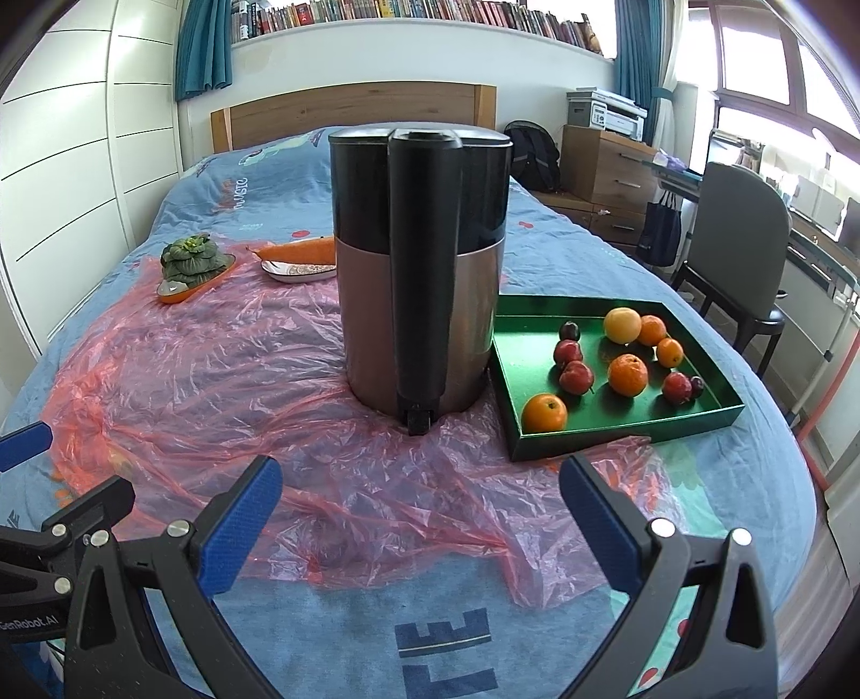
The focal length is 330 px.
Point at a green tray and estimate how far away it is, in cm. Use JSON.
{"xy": [601, 416], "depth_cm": 28.3}
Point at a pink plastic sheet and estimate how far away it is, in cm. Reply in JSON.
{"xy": [168, 399], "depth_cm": 28.9}
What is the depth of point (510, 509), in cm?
20.3
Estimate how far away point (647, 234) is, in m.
1.318
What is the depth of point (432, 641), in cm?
14.9
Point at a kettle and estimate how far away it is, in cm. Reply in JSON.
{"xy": [419, 195], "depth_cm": 12.1}
